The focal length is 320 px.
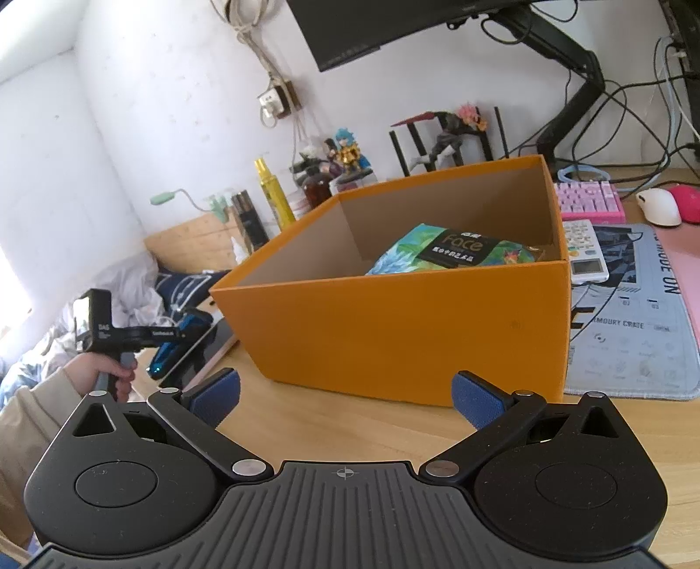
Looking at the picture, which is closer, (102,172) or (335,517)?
(335,517)

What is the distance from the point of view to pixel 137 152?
161.9 cm

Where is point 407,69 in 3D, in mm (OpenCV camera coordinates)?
(149, -547, 662)

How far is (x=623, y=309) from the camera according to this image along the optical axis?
22.6 cm

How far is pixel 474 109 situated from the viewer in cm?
62.3

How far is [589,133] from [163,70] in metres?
1.629

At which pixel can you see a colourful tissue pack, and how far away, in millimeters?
(451, 254), 255 millimeters

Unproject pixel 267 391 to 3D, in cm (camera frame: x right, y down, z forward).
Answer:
(-8.4, 10.6, 33.8)

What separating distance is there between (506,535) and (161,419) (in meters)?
0.081

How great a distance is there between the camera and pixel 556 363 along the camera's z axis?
164 millimetres

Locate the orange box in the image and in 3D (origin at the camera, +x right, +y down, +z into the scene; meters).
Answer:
(394,324), at (0.031, 0.020, 0.211)

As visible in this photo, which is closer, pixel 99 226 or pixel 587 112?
pixel 587 112

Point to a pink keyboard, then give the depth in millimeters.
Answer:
(586, 201), 376 millimeters

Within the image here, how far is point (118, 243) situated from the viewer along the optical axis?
2.079 m

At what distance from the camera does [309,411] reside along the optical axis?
29.2cm

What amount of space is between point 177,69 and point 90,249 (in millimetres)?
1592

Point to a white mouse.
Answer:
(659,206)

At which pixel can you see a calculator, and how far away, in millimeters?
(584, 252), 295 millimeters

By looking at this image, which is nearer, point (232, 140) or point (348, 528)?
point (348, 528)

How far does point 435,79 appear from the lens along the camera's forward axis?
0.644 metres

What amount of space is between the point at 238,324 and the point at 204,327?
0.704ft

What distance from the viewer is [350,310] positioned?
0.733 ft
